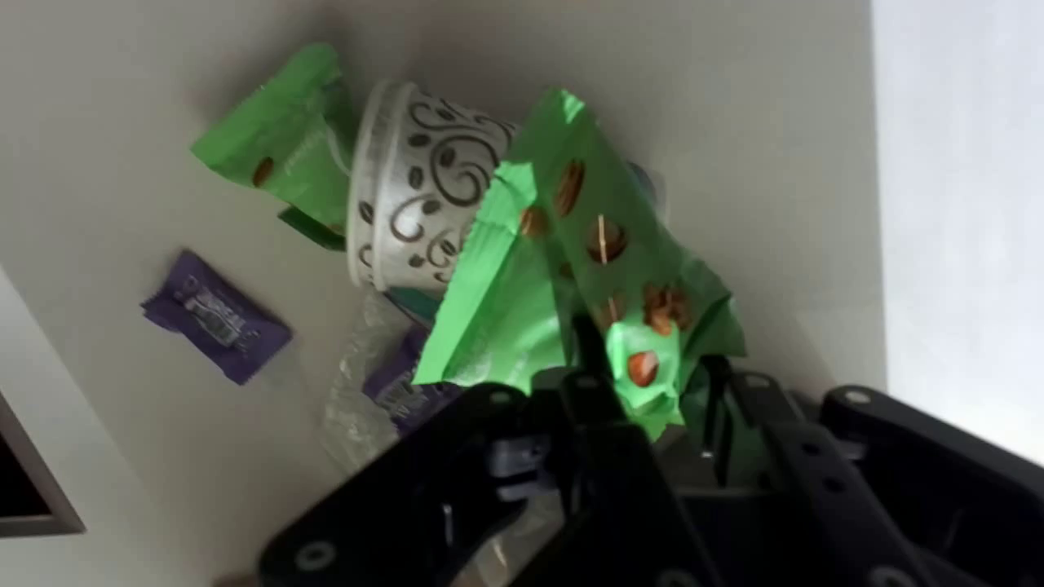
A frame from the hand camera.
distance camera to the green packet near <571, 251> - 161 mm.
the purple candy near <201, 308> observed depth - 336 mm.
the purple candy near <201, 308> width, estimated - 39 mm.
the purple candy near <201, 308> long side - 72 mm.
